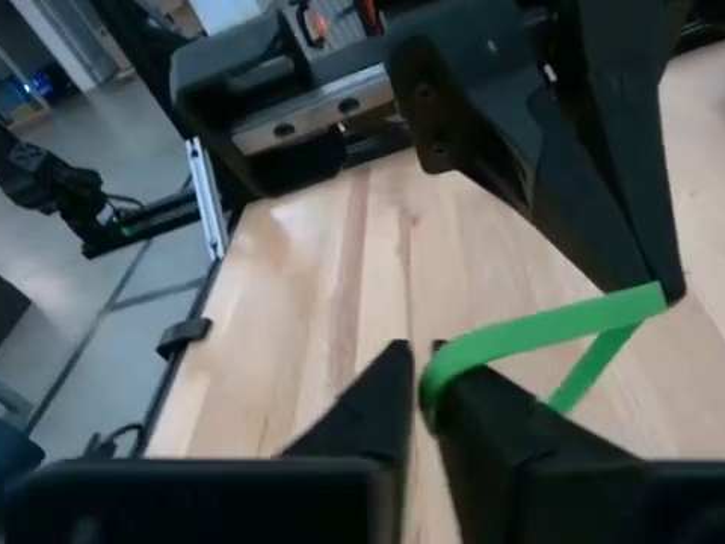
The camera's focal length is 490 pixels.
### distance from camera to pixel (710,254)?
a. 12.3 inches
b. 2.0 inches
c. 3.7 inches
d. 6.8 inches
a. 12.3 inches

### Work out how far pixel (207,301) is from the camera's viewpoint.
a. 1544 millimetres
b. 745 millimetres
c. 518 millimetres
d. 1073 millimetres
c. 518 millimetres

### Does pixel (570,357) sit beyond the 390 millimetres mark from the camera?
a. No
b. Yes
a. No

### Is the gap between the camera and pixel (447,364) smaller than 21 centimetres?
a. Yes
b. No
a. Yes

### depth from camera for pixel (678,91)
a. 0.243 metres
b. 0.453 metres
b. 0.453 metres

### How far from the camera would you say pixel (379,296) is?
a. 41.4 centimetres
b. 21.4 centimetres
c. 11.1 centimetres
a. 41.4 centimetres

